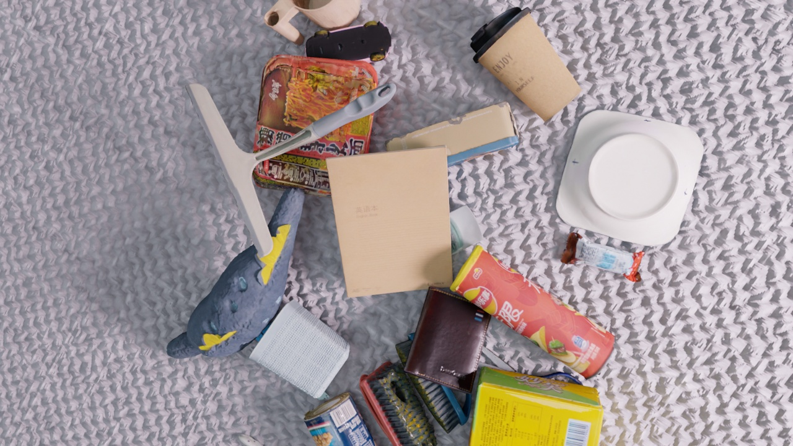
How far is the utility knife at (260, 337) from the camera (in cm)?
84.7
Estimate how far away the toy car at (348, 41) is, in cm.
79.8
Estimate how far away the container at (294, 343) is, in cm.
79.7
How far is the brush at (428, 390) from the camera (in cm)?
78.9
